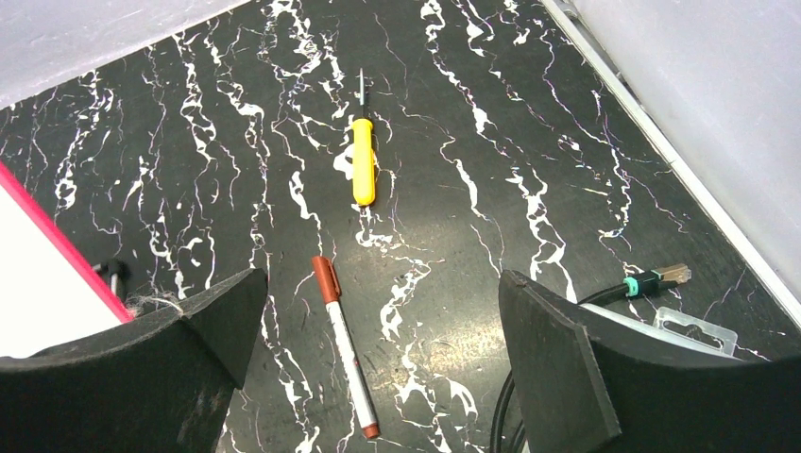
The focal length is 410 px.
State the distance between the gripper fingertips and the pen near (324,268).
0.189 meters
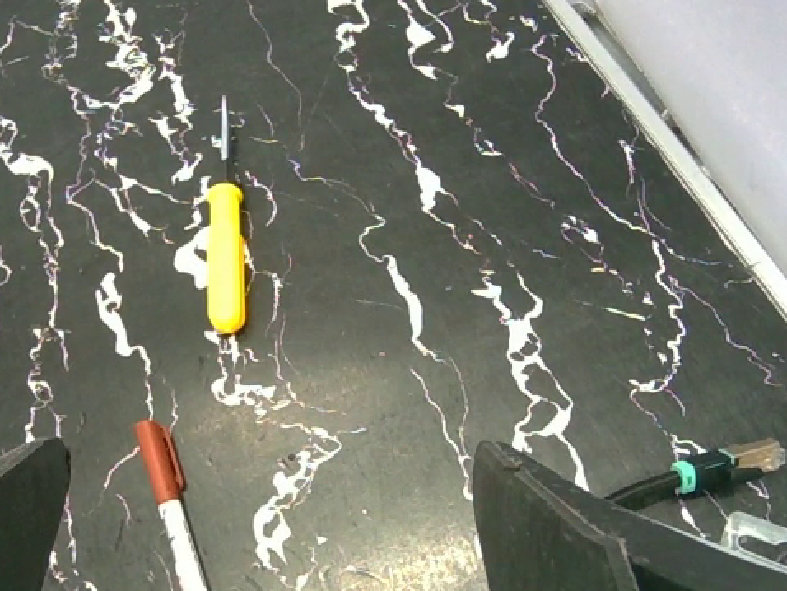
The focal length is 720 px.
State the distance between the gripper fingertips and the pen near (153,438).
0.192 meters
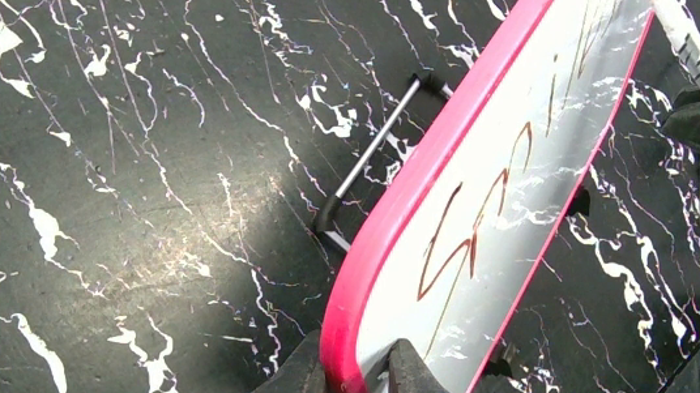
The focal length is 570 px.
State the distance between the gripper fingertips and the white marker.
0.197 meters
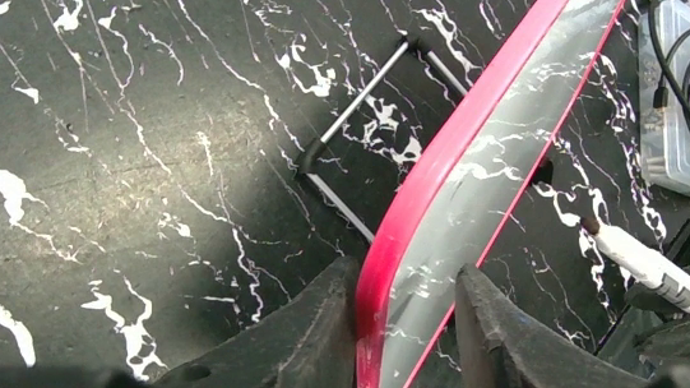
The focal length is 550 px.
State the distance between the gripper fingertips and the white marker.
0.064 meters
